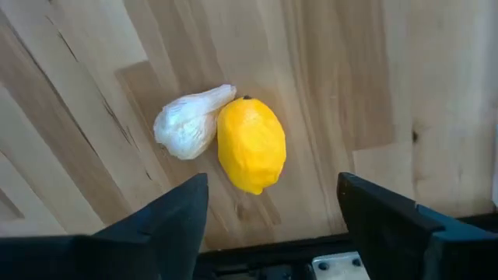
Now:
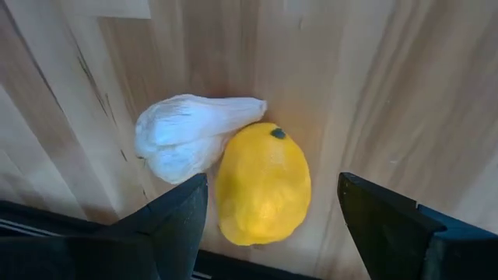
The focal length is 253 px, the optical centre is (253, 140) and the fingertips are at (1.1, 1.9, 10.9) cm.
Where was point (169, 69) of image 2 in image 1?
[166, 89]
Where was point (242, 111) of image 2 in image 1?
[220, 94]
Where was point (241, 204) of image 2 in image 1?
[236, 147]
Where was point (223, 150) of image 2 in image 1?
[216, 124]
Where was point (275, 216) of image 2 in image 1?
[262, 147]
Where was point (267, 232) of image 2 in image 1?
[261, 164]
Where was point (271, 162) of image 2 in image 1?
[247, 114]
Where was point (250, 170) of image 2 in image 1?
[235, 123]
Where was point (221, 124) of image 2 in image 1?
[209, 105]
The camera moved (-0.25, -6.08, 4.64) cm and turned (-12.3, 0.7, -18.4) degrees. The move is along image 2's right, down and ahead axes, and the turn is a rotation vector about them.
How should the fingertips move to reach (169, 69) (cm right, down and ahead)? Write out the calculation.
In image 1: (166, 89)
Lens distortion: small
Corrected for the turn = (166, 89) rotated by (12.3, -0.7, 18.4) degrees = (187, 1)
Shift in y = 1 - 69 = -68 px
Pixels from centre = 1 - 140 = -139 px
Depth = (focal length * move down - pixels from centre * move ahead) / shift = (253 * (-6.08) - (-139) * 4.64) / (-68) = (-1538.24 - (-644.96)) / (-68) = -893.28 / (-68) = 13.1 cm
Right of the camera = (x - centre x) * depth / focal length = (169 - 253) * 13.1 / 253 = -4.3 cm
Down from the camera = (y - centre y) * depth / focal length = (69 - 140) * 13.1 / 253 = -3.7 cm
Offset = (right, down, depth) - fingertips = (-4.3, -3.7, 13.1) - (1.1, 1.9, 10.9) = (-5.4, -5.6, 2.2) cm
If I closed now, would that point be between the fingertips? no
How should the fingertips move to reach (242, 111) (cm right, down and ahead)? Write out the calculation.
In image 1: (220, 94)
Lens distortion: small
Corrected for the turn = (220, 94) rotated by (12.3, -0.7, 18.4) degrees = (241, 26)
Shift in y = 26 - 111 = -85 px
Pixels from centre = 26 - 140 = -114 px
Depth = (focal length * move down - pixels from centre * move ahead) / shift = (253 * (-6.08) - (-114) * 4.64) / (-85) = (-1538.24 - (-528.96)) / (-85) = -1009.28 / (-85) = 11.9 cm
Right of the camera = (x - centre x) * depth / focal length = (242 - 253) * 11.9 / 253 = -0.5 cm
Down from the camera = (y - centre y) * depth / focal length = (111 - 140) * 11.9 / 253 = -1.4 cm
Offset = (right, down, depth) - fingertips = (-0.5, -1.4, 11.9) - (1.1, 1.9, 10.9) = (-1.6, -3.3, 1.0) cm
If I closed now, would that point be between the fingertips? no
